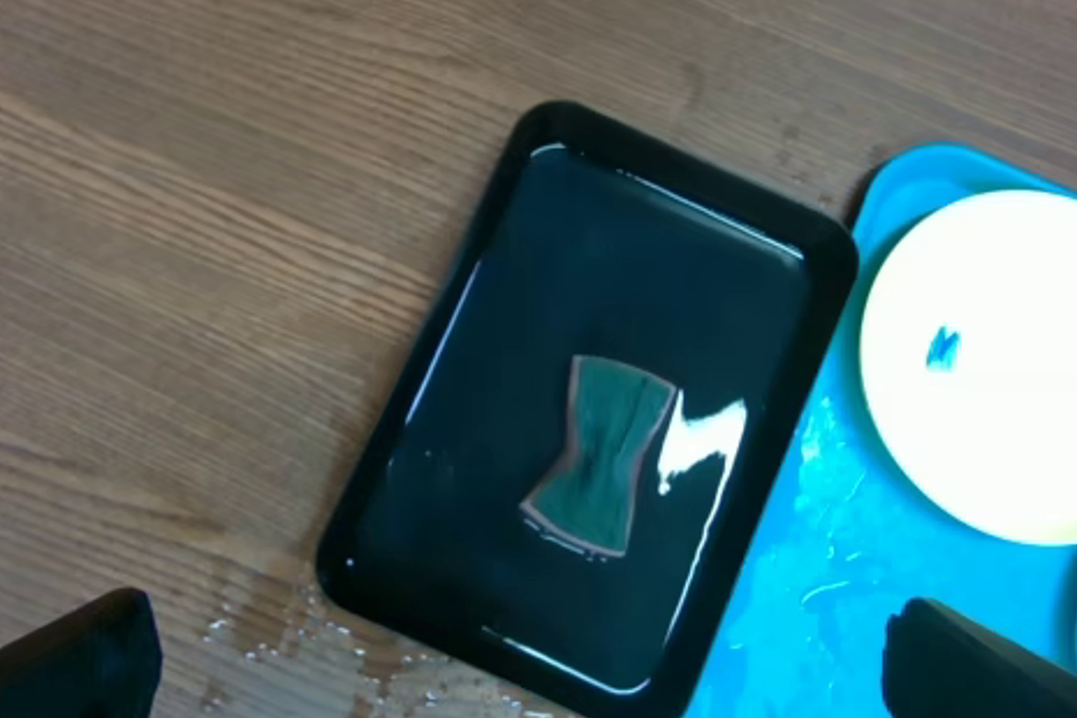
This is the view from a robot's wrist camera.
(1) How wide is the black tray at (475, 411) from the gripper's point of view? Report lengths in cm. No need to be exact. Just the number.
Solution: 19
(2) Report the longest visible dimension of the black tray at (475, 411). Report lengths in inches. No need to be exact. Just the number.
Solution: 11
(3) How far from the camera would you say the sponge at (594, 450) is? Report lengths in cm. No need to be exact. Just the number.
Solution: 39
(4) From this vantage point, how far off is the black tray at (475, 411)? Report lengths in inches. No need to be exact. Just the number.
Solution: 15
